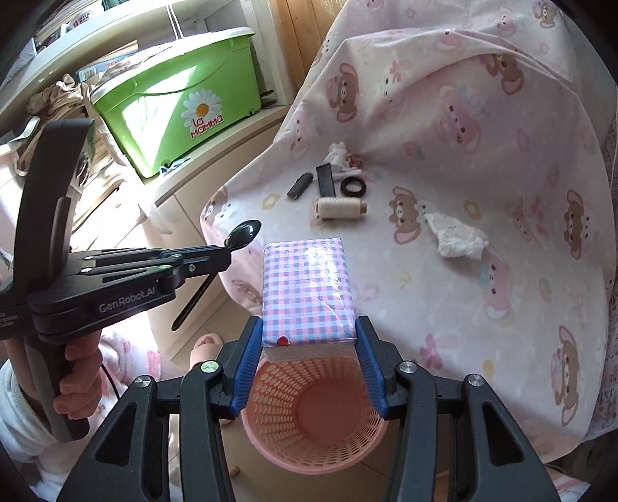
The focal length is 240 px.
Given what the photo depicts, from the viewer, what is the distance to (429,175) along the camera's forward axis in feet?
0.903

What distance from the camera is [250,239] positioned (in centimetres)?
18.8

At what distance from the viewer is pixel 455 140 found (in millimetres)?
219

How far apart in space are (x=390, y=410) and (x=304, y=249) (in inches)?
4.24

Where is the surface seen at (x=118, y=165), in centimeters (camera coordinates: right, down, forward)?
(-38.6, -19.3, 33.7)

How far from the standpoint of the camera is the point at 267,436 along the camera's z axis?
0.335 meters

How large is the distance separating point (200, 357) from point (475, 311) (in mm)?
622

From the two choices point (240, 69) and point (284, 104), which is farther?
point (284, 104)

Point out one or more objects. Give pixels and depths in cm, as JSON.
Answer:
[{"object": "spoon", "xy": [243, 233], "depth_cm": 19.1}, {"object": "pink checked tissue pack", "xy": [306, 290], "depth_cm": 12.9}, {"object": "crumpled white tissue", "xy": [457, 239], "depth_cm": 19.3}, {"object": "green bin", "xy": [178, 96], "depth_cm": 37.6}]

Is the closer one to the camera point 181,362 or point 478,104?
point 478,104

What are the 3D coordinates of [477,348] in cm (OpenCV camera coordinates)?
(13.6, 7.1, 14.6)

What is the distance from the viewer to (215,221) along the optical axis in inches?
12.26

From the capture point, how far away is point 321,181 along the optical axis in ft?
0.985

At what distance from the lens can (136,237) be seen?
1.377ft

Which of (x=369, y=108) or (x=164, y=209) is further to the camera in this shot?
(x=164, y=209)

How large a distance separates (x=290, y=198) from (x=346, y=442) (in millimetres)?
477

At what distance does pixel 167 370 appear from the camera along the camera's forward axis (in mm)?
333

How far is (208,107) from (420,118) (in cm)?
48.8
